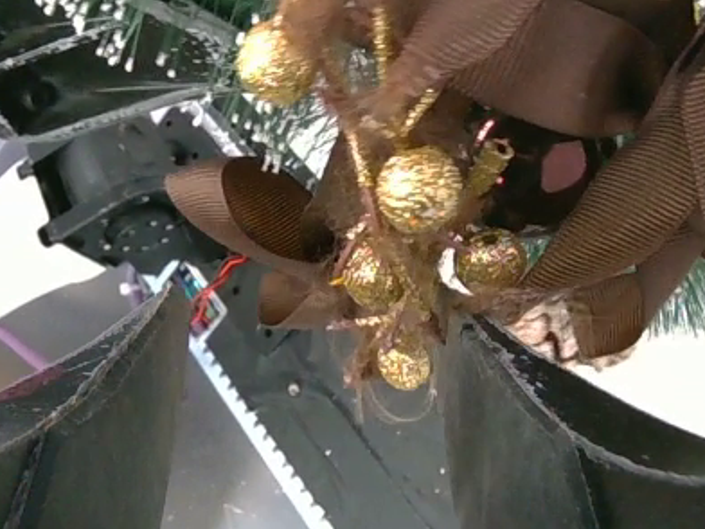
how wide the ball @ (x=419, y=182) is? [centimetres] 1.4 cm.
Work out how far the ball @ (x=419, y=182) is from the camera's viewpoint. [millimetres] 117 mm.
